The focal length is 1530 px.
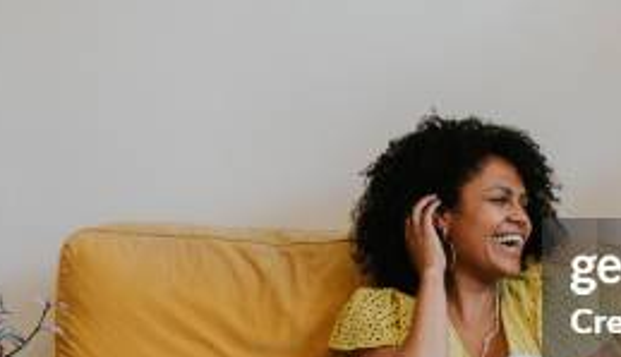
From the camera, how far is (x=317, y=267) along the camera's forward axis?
2594 millimetres

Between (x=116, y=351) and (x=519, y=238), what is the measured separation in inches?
27.5

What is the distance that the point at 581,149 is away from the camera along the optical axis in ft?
9.11

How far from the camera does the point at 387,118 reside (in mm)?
2843

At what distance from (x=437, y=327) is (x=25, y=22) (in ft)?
3.59

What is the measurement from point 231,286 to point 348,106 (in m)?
0.46

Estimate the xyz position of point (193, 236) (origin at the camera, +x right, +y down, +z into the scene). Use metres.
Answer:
(-0.20, 0.10, 2.66)

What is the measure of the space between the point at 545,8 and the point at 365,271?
62 cm

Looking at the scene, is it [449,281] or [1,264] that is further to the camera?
[1,264]

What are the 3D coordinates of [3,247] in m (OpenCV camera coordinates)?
(-0.59, 0.13, 3.01)

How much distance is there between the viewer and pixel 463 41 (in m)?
2.80

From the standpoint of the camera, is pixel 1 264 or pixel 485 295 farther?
pixel 1 264

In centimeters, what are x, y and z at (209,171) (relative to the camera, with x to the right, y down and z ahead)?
(-19, -1, 292)

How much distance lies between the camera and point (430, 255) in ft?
7.89

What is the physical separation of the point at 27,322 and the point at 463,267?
98cm

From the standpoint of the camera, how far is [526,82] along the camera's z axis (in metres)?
2.79

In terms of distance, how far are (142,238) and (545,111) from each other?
0.77 m

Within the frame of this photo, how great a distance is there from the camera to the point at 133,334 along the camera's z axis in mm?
2585

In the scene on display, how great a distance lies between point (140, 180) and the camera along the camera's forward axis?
116 inches

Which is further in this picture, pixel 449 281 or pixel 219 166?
pixel 219 166

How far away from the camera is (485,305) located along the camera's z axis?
2454 mm
